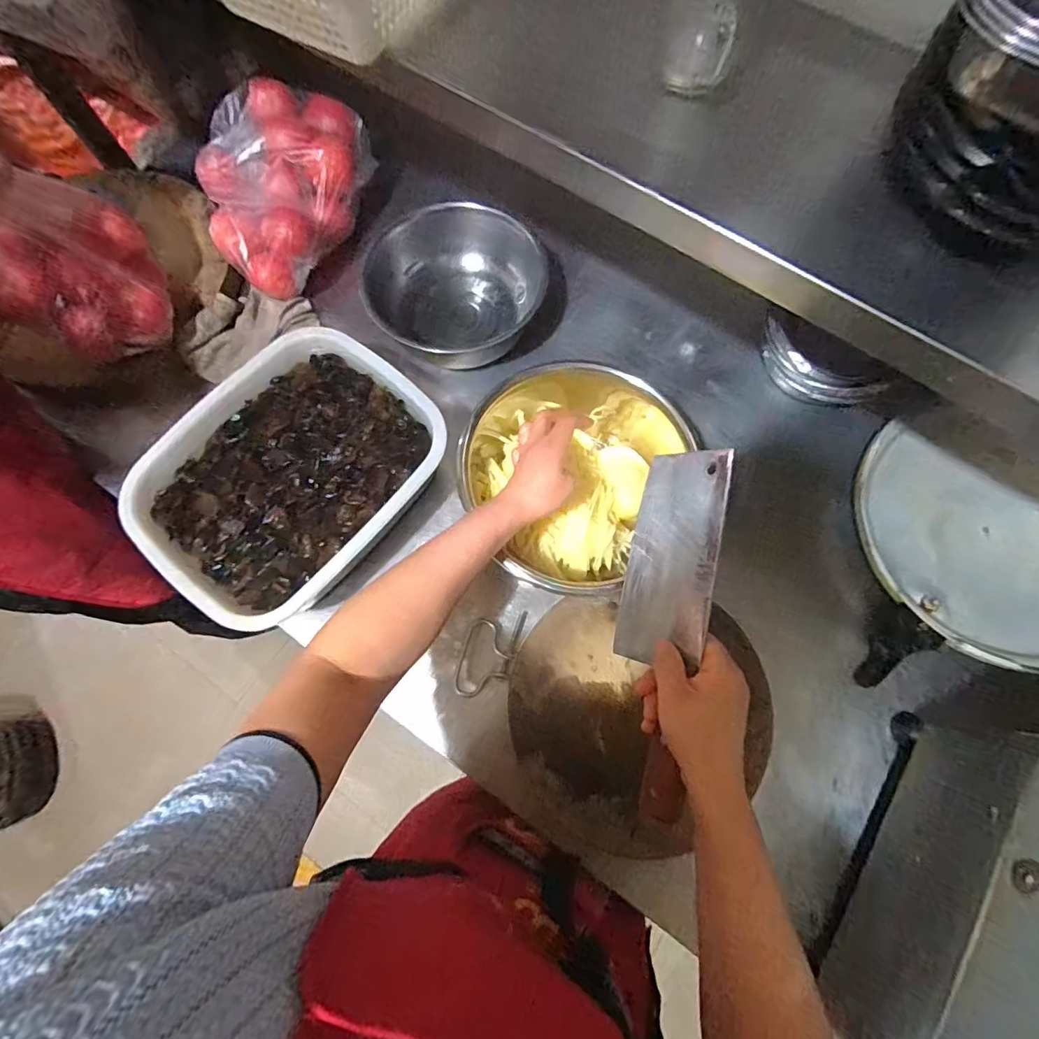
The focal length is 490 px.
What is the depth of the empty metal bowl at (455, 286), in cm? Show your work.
Endpoints: (360, 283), (549, 283)
Physical size ≈ 26.7 cm
Size in the image = 549 - 360 = 189 px
Distance = focal length × physical size / size in the image = 490 × 26.7 / 189 = 69.2 cm
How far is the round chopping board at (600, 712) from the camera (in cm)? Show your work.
Endpoints: (509, 728), (773, 728)
Physical size ≈ 29.6 cm
Size in the image = 773 - 509 = 264 px
Distance = focal length × physical size / size in the image = 490 × 29.6 / 264 = 54.9 cm
